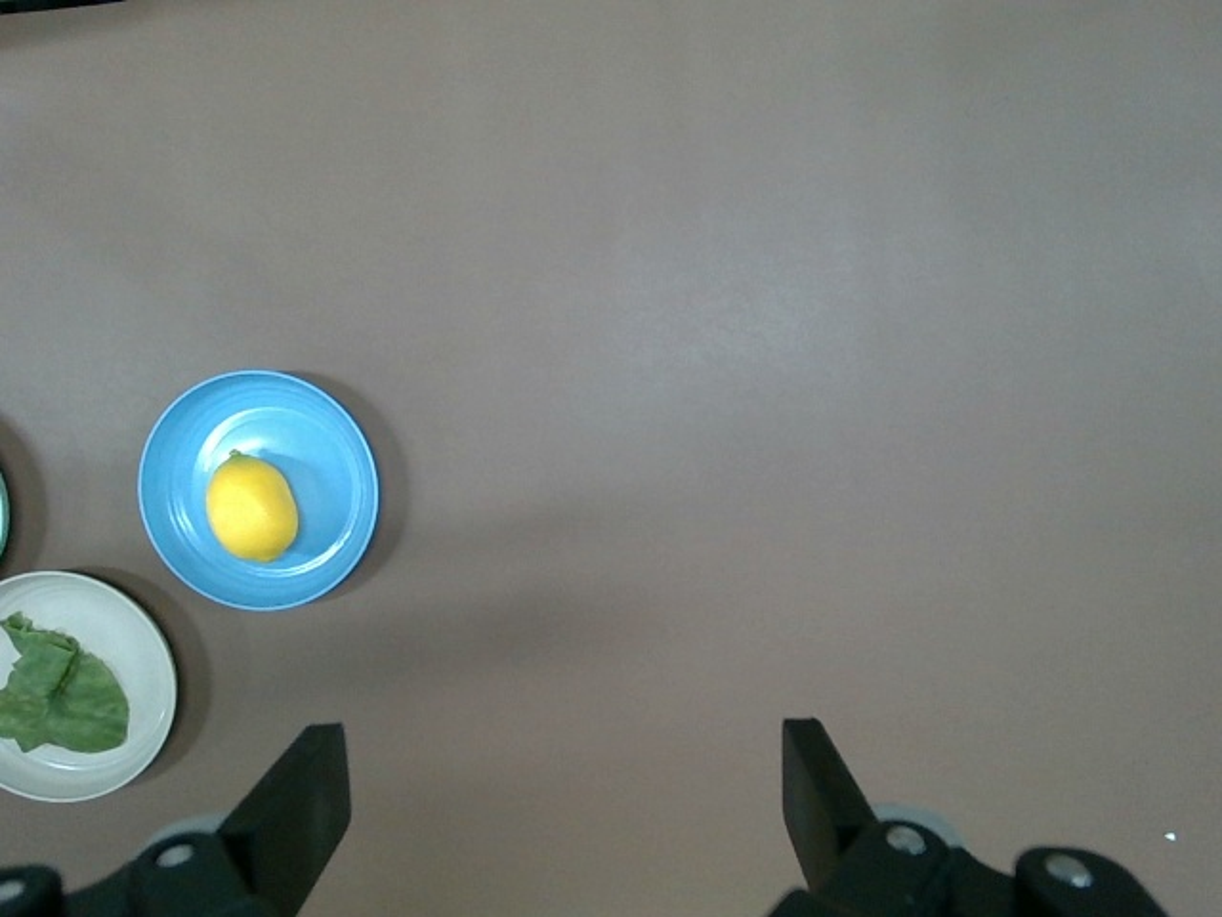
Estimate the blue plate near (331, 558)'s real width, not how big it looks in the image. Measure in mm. 199 mm.
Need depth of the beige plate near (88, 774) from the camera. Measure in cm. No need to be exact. 63 cm.
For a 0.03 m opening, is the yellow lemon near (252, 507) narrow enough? Nope.
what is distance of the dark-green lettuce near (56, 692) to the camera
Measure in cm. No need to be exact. 63 cm.
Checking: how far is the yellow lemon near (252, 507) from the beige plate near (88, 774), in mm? 304 mm.
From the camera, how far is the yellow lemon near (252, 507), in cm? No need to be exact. 57 cm.
